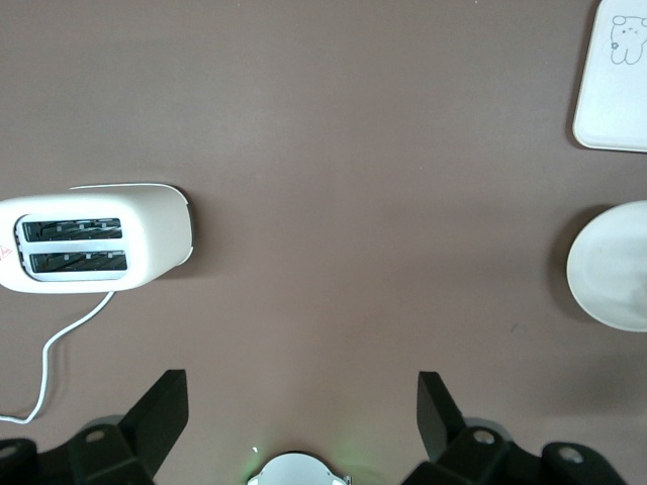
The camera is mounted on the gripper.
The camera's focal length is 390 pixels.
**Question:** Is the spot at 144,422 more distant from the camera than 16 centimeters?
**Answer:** No

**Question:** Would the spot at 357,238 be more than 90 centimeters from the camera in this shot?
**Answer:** No

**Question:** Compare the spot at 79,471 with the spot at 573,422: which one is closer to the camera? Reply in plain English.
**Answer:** Looks like the spot at 79,471.

